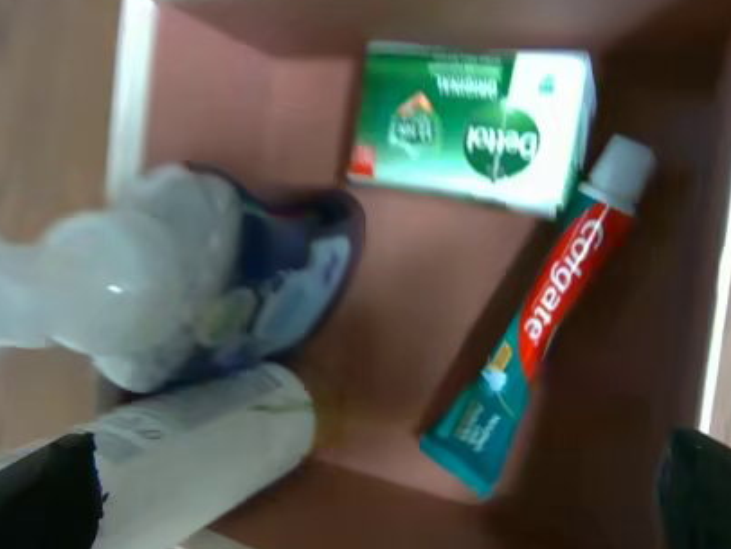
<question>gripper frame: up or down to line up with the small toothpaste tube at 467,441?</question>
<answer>Down</answer>
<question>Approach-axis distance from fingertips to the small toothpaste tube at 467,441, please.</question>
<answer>94 mm</answer>
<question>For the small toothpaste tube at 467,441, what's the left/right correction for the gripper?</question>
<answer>Right: 38 mm</answer>
